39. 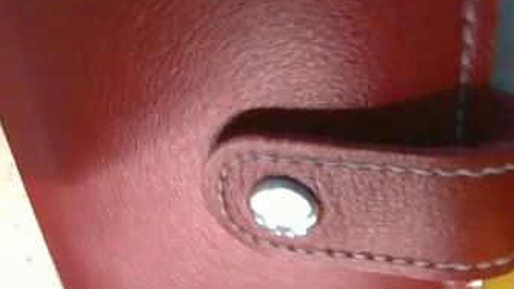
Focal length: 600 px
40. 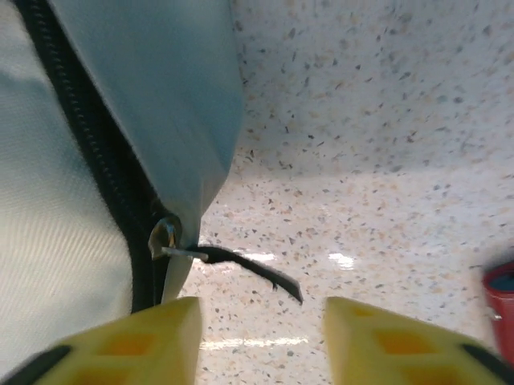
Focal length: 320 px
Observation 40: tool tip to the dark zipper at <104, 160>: 0.060 meters
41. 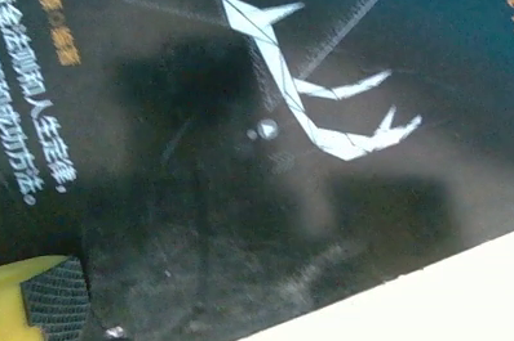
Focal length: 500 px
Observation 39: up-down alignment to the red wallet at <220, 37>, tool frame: up 0.041 meters
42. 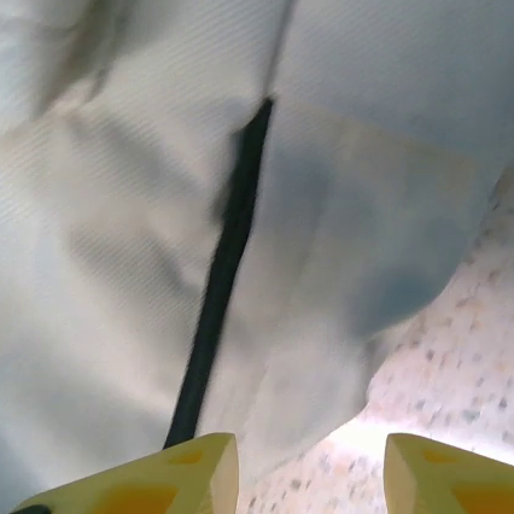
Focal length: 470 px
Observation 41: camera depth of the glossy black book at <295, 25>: 0.104 meters
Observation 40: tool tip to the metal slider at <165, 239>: 0.036 meters
